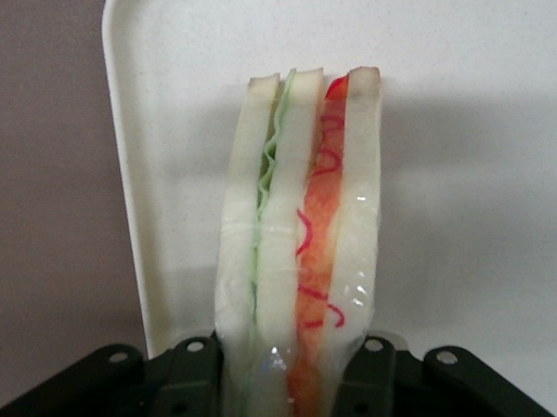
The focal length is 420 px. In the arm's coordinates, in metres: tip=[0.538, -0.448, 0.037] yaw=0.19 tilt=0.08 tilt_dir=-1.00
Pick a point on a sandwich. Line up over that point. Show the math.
Sandwich: pixel (302, 236)
Where the gripper would land: (300, 311)
Gap right in the picture ≈ 0.004 m
Gap up in the picture ≈ 0.041 m
Picture right, in the arm's axes = (cos(yaw), sin(yaw)) = (cos(0.19), sin(0.19)) = (0.982, 0.189)
Picture up, in the arm's axes = (-sin(yaw), cos(yaw)) = (-0.189, 0.982)
Move = gap right * picture right + gap up * picture up = 0.004 * (0.982, 0.189) + 0.041 * (-0.189, 0.982) = (-0.004, 0.041) m
Target = tip + move = (0.538, -0.448) + (-0.004, 0.041) = (0.534, -0.407) m
Distance to move = sqrt((-0.004)^2 + 0.041^2) = 0.041 m
Lined up before moving (within 0.02 m)? 0.041 >= 0.02, so no
